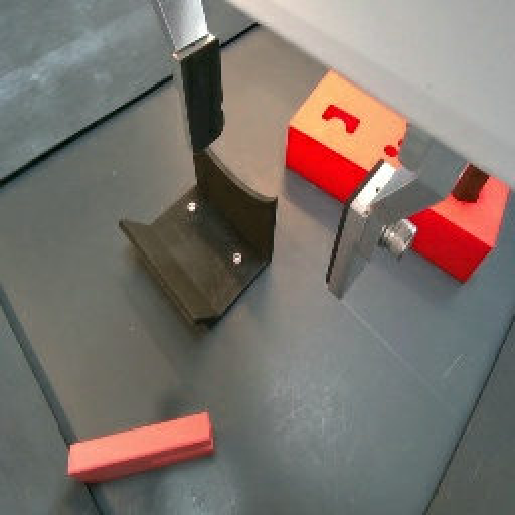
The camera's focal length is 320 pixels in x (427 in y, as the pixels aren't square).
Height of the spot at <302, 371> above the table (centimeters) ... 0.0
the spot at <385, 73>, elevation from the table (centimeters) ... 24.4
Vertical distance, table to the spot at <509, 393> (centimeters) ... 2.2
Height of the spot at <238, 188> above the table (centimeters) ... 5.6
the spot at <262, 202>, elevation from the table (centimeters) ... 6.5
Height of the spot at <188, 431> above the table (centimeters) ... 4.0
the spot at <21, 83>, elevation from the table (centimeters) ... 5.3
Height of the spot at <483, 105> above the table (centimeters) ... 24.7
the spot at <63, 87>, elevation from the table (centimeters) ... 3.9
